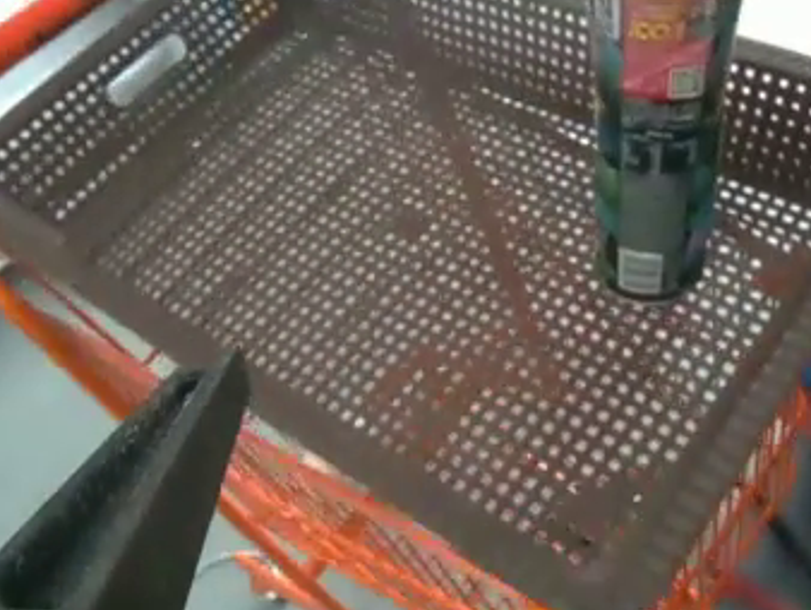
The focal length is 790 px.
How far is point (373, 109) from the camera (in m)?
0.60
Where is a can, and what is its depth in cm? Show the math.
Location: (658, 128)
Edges: (598, 141), (721, 141)
Size in pixels = 721 - 598 = 123 px
Physical size ≈ 6.0 cm
Distance = focal length × physical size / size in pixels = 790 × 6.0 / 123 = 38.5 cm
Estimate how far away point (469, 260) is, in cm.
52.9
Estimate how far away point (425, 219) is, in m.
0.55
